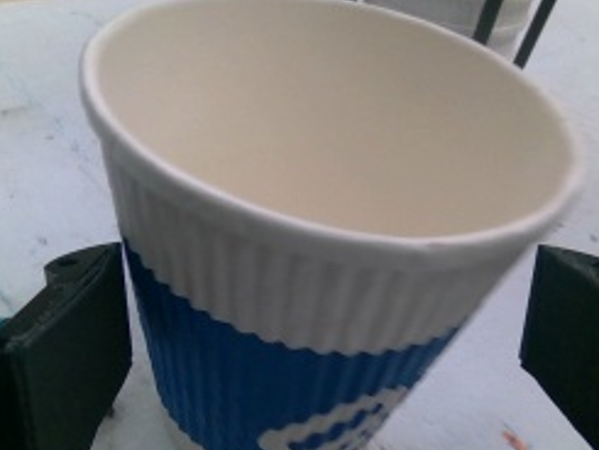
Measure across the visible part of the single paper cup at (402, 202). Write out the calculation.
Physical size ≈ 7.0 cm
Opposite edges: (131, 271), (577, 158)
Apparent size = √((577 - 131)² + (271 - 158)²) = 460 px
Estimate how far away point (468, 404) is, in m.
0.155
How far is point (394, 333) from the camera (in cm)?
7.7
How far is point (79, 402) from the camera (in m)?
0.079
